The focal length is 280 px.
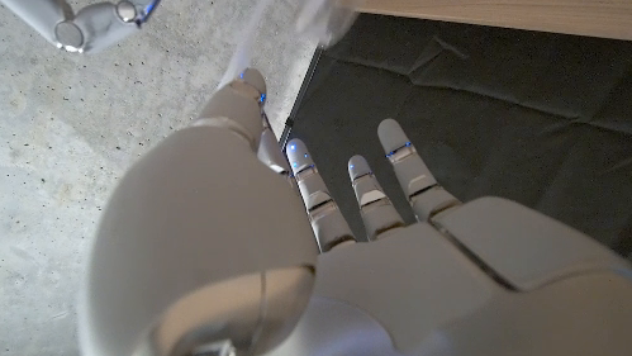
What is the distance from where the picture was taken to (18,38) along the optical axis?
572 mm

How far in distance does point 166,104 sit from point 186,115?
6.0 cm

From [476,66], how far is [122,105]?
32.34 inches

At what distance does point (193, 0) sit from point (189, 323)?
0.842 m

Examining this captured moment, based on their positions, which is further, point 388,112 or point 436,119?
point 388,112

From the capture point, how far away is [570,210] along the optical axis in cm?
37.8

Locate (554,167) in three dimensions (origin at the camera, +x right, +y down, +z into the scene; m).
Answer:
(0.326, -0.013, 0.403)

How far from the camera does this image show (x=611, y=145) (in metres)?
0.369

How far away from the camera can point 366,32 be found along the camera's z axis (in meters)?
0.745

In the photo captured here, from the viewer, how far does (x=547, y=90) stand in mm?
432

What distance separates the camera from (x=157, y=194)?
0.052m

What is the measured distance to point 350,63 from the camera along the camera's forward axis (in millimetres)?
768

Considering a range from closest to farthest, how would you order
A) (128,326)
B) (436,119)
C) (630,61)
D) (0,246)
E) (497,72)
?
(128,326) < (630,61) < (497,72) < (436,119) < (0,246)

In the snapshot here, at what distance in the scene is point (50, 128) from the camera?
26.06 inches

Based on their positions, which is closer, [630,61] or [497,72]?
[630,61]

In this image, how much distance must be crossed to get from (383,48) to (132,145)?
71.3 centimetres

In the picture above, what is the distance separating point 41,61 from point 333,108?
0.689m

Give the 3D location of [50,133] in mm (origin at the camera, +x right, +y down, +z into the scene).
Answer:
(-658, -101, 666)

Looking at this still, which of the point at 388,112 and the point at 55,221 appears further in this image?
the point at 55,221

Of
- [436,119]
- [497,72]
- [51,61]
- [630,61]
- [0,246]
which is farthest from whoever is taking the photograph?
[0,246]

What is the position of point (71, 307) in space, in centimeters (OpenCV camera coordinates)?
(-79.8, 38.8, 88.0)

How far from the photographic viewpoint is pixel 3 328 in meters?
0.799

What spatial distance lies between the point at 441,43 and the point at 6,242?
3.804 ft
